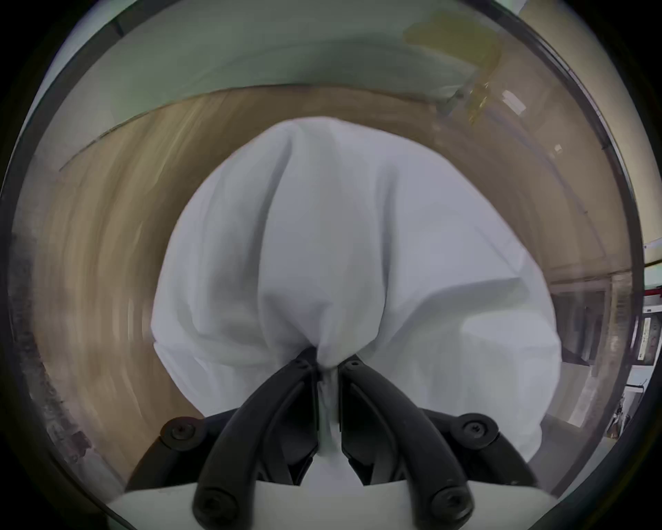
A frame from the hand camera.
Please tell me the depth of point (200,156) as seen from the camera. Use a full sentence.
Seen from the camera, point (200,156) lies at a depth of 12.4 cm.
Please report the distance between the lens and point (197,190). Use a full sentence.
The distance from the camera to point (197,190) comes out to 12.2 cm.
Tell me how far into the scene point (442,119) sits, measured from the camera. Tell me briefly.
Looking through the camera, point (442,119) is about 13.8 cm away.
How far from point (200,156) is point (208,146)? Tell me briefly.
The Euclidean distance from point (208,146) to point (200,156) measures 1.1 cm.
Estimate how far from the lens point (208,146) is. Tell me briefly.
The distance between the lens and point (208,146) is 12.6 cm.
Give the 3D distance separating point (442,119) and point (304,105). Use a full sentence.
Measured in 3D, the distance from point (442,119) to point (304,105) is 13.3 cm.
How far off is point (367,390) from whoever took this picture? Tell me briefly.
Measured from the camera, point (367,390) is 6.4 cm away.
